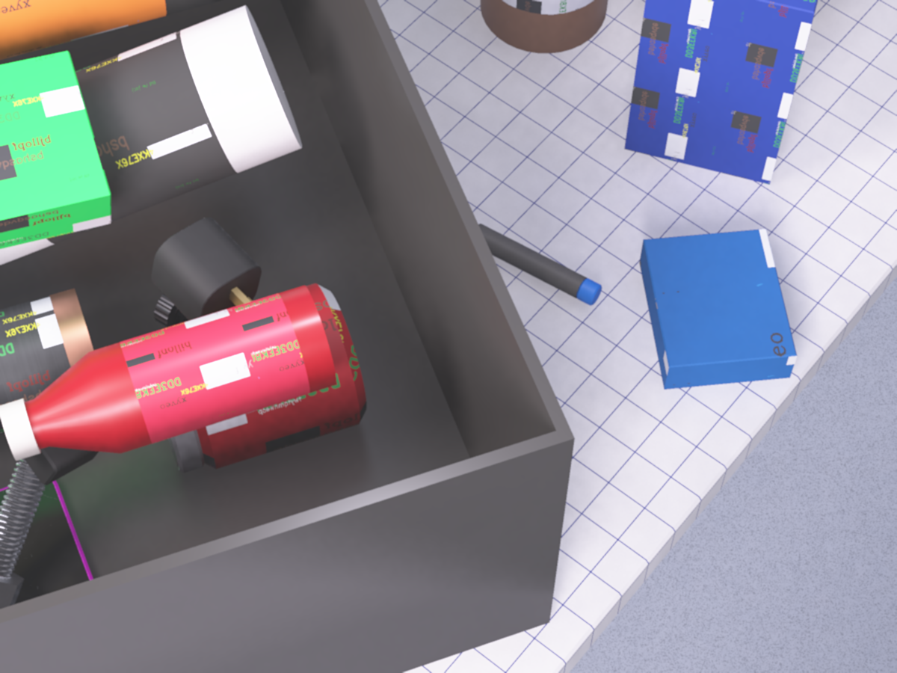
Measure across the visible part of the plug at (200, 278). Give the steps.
Real span ≈ 4.8 cm
Edge pixels: (174, 304), (236, 243)
Span in the image = √((236 - 174)² + (304 - 243)²) = 87 px
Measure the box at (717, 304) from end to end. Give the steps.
Real span ≈ 9.7 cm
Edge pixels: (710, 233), (725, 383)
Span in the image = √((725 - 710)² + (383 - 233)²) = 151 px
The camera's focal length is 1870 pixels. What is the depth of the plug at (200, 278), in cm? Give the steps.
Depth = focal length × real span / span in the image = 1870 × 4.8 / 87 = 103.2 cm
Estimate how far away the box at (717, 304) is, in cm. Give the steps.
Depth = focal length × real span / span in the image = 1870 × 9.7 / 151 = 120.1 cm
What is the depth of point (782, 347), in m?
1.118
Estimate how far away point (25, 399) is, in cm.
106.8
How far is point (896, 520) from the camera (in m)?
1.887
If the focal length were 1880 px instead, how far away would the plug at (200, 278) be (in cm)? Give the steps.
Depth = focal length × real span / span in the image = 1880 × 4.8 / 87 = 103.7 cm
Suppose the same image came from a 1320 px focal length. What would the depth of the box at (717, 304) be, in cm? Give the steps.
Depth = focal length × real span / span in the image = 1320 × 9.7 / 151 = 84.8 cm
